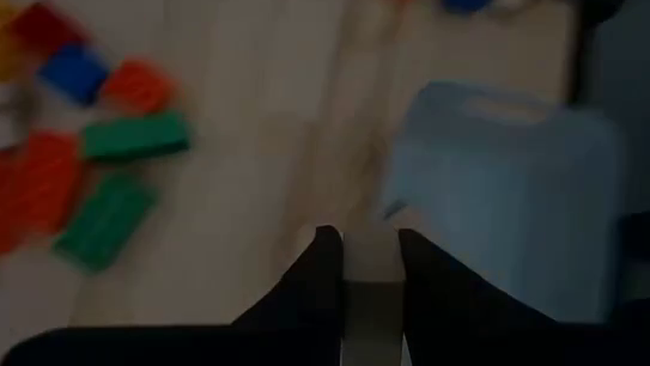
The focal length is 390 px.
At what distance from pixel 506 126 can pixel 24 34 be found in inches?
13.43

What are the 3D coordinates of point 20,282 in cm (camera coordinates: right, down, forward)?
(-20.7, 6.8, 26.9)

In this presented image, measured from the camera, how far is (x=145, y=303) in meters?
0.275

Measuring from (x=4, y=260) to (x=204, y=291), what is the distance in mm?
136

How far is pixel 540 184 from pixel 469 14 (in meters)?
0.155

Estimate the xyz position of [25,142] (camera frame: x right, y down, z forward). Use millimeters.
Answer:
(-203, -27, 268)

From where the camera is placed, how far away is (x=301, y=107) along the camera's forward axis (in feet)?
0.993

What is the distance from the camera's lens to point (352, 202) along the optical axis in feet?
0.974

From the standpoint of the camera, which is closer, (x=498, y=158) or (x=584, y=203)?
(x=584, y=203)

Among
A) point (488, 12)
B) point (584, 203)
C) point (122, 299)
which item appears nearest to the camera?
point (584, 203)

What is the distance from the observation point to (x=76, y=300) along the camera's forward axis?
0.888ft

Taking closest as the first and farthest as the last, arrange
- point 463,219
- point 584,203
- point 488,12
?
point 584,203, point 463,219, point 488,12

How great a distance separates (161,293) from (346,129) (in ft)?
0.594

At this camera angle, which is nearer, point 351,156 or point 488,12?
point 351,156

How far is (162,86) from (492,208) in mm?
263

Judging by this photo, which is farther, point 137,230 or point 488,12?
point 488,12

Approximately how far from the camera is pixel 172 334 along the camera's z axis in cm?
3.5

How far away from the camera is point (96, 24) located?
29.5 centimetres

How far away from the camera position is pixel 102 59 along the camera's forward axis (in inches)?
11.47

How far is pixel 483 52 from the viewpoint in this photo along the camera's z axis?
1.061 ft

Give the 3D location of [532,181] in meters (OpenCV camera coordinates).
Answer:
(0.168, -0.001, 0.307)

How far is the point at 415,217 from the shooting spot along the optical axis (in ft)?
0.977

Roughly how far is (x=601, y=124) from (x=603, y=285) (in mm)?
98
